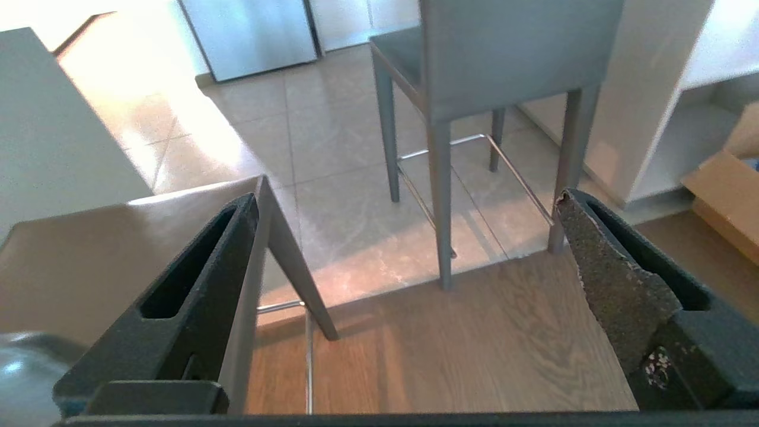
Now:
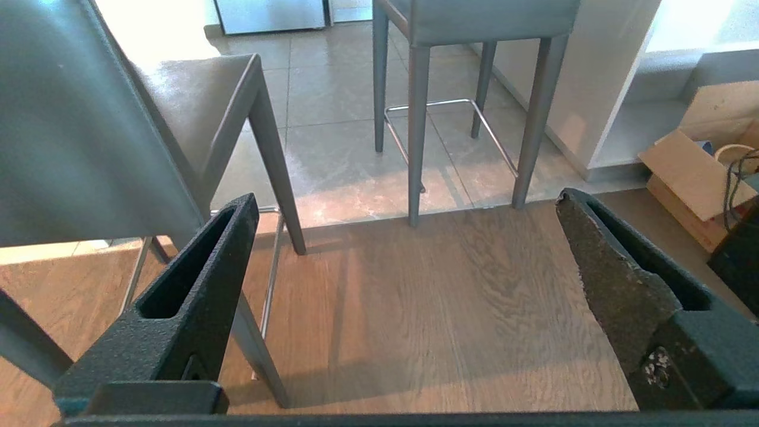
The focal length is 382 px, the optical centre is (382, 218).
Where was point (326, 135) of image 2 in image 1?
[337, 188]
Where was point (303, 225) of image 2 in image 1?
[329, 304]
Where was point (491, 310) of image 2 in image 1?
[548, 387]
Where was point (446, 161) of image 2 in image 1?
[469, 203]
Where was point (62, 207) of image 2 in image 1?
out of view
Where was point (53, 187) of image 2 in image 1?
out of view
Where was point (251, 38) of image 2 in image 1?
[243, 81]
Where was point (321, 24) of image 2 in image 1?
[313, 56]
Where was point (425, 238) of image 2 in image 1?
[461, 303]
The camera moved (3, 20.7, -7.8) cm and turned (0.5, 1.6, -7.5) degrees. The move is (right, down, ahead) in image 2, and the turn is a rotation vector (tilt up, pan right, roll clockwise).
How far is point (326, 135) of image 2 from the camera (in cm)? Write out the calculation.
Same point in image 1: (337, 188)
Lens distortion: small
Corrected for the turn = (337, 188) rotated by (-0.5, -1.6, 7.5) degrees = (330, 185)
Shift in y = 185 - 135 = 50 px
Pixels from centre = 185 - 218 = -33 px
Depth = (focal length * move down - pixels from centre * move ahead) / shift = (382 * 20.7 - (-33) * (-7.8)) / 50 = (7907.4 - 257.4) / 50 = 7650 / 50 = 153.0 cm
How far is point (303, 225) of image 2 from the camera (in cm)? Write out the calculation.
Same point in image 1: (329, 304)
Lens distortion: small
Corrected for the turn = (329, 304) rotated by (-0.5, -1.6, 7.5) degrees = (307, 300)
Shift in y = 300 - 225 = 75 px
Pixels from centre = 300 - 218 = 82 px
Depth = (focal length * move down - pixels from centre * move ahead) / shift = (382 * 20.7 - 82 * (-7.8)) / 75 = (7907.4 - (-639.6)) / 75 = 8547 / 75 = 114.0 cm
